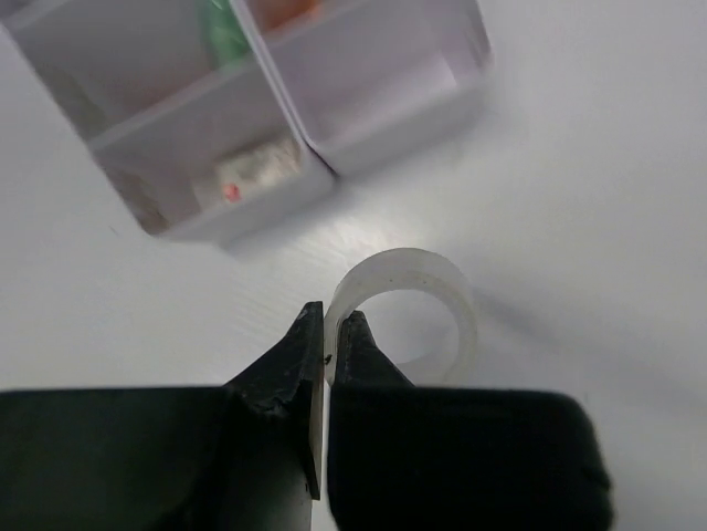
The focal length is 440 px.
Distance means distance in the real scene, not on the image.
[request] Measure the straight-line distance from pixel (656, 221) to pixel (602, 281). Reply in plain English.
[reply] Pixel (602, 281) lies at a distance from pixel (656, 221) of about 0.045 m.
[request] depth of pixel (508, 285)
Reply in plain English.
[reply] Pixel (508, 285) has a depth from the camera of 0.257 m.
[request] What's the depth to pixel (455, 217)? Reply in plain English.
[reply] The range from the camera to pixel (455, 217) is 0.262 m.
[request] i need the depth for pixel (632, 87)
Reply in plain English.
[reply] The scene depth at pixel (632, 87) is 0.248 m.
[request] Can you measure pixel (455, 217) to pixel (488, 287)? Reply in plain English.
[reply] distance from pixel (455, 217) to pixel (488, 287) is roughly 0.046 m
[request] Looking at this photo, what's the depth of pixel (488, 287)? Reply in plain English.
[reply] Pixel (488, 287) has a depth from the camera of 0.258 m.
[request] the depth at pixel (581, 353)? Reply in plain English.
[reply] Seen from the camera, pixel (581, 353) lies at a depth of 0.250 m.
